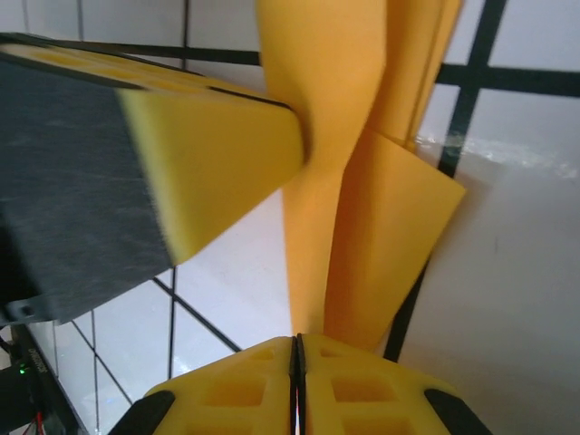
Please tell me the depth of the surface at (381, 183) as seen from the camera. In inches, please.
Depth: 3.2 inches.
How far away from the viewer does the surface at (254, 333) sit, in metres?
Approximately 0.125 metres.
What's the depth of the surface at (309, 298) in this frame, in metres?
Estimated at 0.099 metres.
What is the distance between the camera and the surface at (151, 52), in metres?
It's 0.142 metres away.
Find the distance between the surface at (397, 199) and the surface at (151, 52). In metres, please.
0.119 metres or so.
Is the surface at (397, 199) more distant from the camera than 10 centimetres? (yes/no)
No
